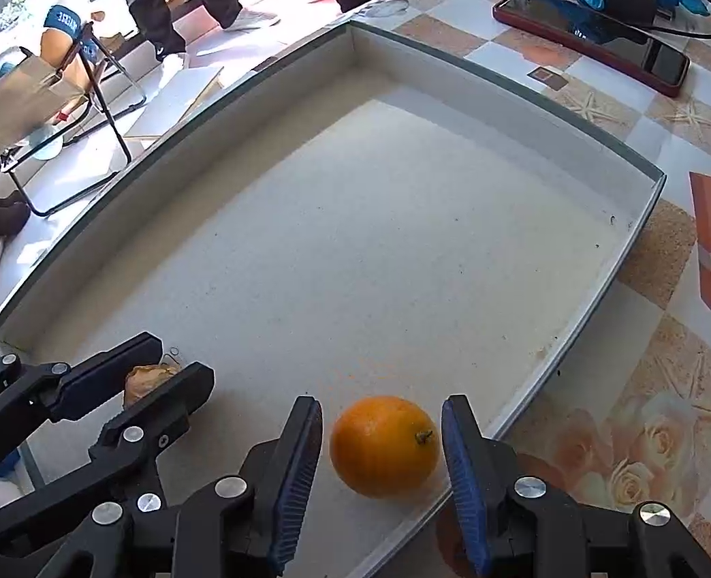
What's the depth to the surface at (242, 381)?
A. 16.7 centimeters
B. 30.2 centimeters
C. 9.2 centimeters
A.

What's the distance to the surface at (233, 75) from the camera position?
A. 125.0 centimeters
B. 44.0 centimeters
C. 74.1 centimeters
A.

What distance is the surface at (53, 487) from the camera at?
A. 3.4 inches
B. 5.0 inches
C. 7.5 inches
A.

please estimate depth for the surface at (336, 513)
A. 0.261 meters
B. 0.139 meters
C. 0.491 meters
B.

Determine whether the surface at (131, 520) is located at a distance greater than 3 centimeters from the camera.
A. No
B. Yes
B.

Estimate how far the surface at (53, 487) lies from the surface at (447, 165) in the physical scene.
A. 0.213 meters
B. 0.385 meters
A.

